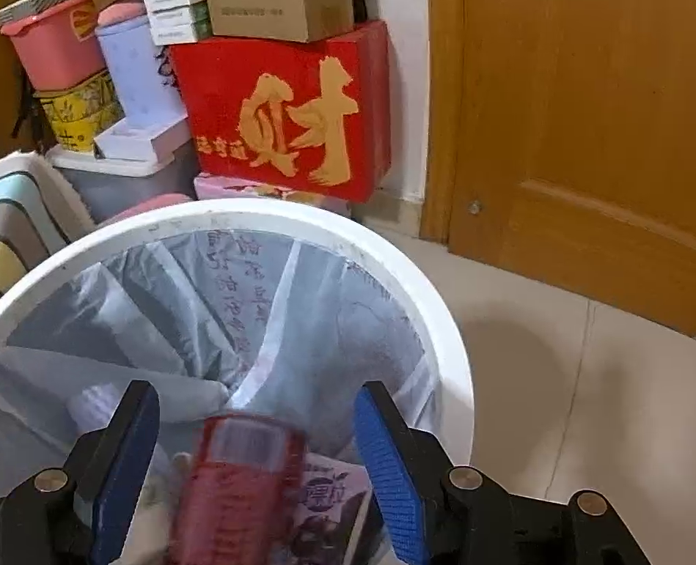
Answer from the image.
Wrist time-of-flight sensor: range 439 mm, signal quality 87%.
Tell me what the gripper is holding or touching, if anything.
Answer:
The gripper doesn't appear to be holding anything, though a blurry red item is below and between its fingers.
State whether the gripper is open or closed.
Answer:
The gripper is open, with a wide gap between its two fingers.
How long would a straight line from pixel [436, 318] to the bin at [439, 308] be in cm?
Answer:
0.5 cm
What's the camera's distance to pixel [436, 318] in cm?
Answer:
17.9 cm
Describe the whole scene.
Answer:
A gripper with blue-padded black fingers is over a large round white-rimmed container lined with a translucent bag, with a blurry red item and some packaging inside. Behind it are a red box with gold Chinese characters, stacked containers and boxes, and a striped fabric item at the left. A brown wooden door stands to the right above a pale tiled floor.
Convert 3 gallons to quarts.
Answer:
3 gallons is 12 quarts.
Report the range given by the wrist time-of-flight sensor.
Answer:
The wrist time-of-flight sensor gives a range of 439 mm.
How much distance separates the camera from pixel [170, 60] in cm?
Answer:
80.3 cm
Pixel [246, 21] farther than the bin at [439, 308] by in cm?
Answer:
46.6 cm
